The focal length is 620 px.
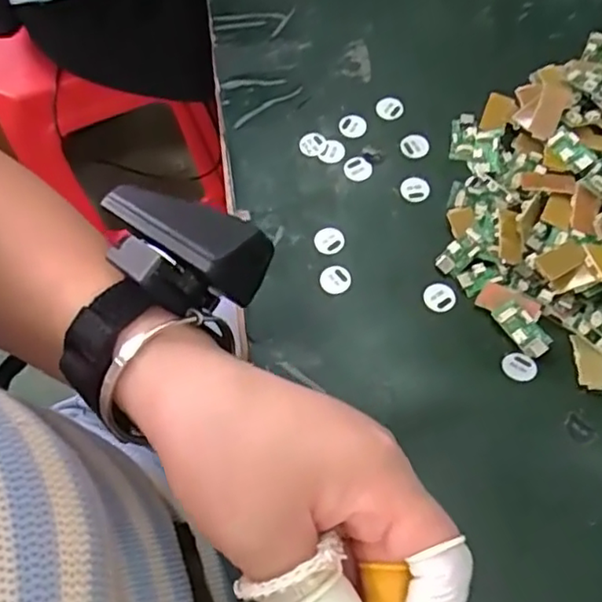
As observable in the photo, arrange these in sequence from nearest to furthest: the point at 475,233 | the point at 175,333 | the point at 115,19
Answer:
the point at 175,333
the point at 475,233
the point at 115,19

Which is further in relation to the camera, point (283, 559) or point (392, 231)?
point (392, 231)

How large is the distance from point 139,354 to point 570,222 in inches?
9.82

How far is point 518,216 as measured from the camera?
13.74 inches

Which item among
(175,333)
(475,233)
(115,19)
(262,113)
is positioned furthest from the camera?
(115,19)

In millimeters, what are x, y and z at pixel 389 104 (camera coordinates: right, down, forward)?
(58, -128, 407)

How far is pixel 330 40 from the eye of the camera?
434 millimetres

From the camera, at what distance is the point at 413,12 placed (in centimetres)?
44.0

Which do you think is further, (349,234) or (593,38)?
(593,38)

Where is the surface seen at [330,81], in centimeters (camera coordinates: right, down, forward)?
(2.0, -14.7, 41.6)

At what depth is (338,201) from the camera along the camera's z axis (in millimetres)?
371

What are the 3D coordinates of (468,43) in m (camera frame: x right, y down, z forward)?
(0.115, -0.178, 0.429)

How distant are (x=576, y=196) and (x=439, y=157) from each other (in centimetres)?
8.4

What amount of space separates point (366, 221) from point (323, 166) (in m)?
0.049

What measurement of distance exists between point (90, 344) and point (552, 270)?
0.236m

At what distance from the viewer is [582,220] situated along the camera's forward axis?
13.64 inches

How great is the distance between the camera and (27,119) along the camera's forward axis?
83.9 cm

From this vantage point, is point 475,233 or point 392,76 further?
point 392,76

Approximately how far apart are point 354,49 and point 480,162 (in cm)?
12.6

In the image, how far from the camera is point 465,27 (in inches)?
17.23

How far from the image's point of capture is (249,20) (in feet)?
1.444

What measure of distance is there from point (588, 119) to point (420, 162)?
0.103 metres

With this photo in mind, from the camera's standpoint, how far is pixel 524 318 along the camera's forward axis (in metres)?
0.328
